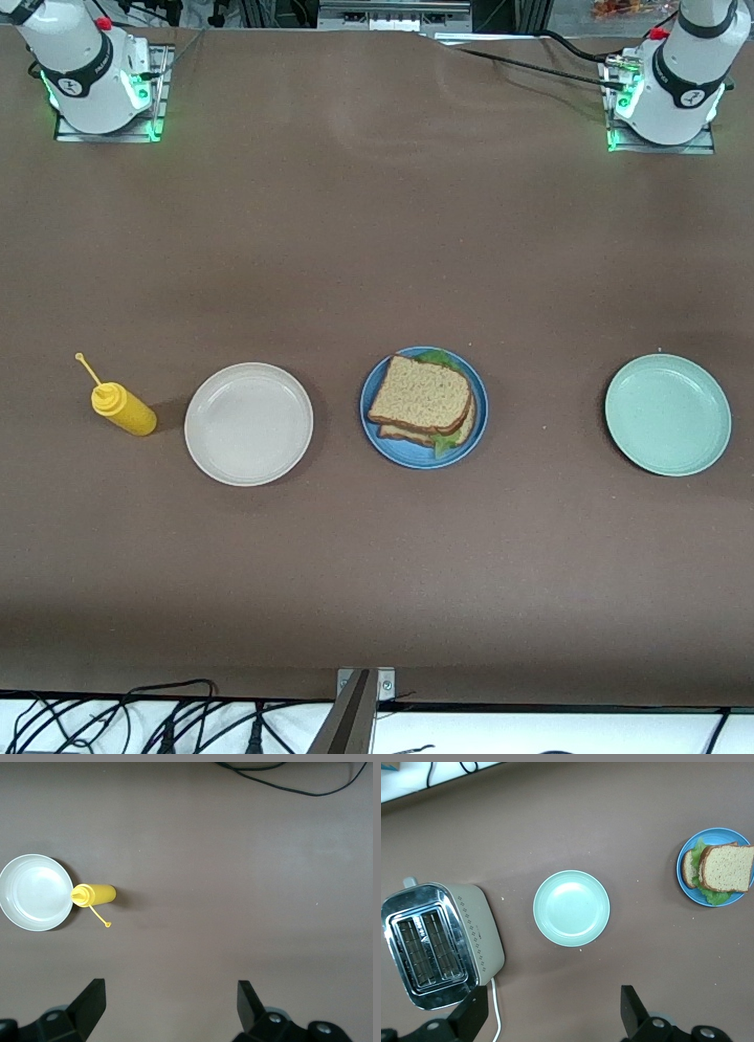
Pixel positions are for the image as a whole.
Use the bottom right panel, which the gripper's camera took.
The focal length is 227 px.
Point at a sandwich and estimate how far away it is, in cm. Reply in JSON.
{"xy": [727, 867], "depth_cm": 52.7}
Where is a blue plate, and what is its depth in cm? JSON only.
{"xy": [716, 832], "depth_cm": 57.7}
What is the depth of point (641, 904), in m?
0.603
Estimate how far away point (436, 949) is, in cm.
44.9
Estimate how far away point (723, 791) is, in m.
0.578
